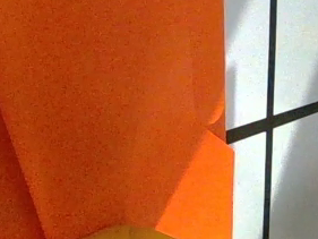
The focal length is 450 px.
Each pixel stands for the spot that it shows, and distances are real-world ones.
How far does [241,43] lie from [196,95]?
0.077 ft

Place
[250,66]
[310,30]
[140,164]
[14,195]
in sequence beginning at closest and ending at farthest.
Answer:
[14,195] < [140,164] < [250,66] < [310,30]

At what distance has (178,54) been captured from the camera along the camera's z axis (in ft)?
0.329

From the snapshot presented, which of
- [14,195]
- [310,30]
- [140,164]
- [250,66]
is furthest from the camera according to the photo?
[310,30]

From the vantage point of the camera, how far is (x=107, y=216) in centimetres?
9.2

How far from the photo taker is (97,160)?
88 mm

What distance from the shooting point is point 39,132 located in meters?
0.076

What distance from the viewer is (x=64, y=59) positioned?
0.078 m

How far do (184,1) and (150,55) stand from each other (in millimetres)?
15

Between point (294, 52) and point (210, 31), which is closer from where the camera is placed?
point (210, 31)

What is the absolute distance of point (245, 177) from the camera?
13.2 cm

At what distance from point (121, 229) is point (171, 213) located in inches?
0.77

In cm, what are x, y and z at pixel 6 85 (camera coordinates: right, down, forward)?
(-2.5, -0.5, 7.0)

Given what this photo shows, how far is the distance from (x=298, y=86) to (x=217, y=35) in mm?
50

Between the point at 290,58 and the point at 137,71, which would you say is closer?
the point at 137,71

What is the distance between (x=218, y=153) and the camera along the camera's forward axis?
0.384 feet

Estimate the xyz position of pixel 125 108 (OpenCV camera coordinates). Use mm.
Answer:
(-7, -2, 92)

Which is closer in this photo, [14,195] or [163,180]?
[14,195]

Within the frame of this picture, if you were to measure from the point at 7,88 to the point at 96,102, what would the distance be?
20 millimetres

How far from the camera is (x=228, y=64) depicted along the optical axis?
0.386 feet

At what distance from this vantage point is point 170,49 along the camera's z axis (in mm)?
98

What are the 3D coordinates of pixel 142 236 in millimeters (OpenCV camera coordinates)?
(-3, 22, 87)
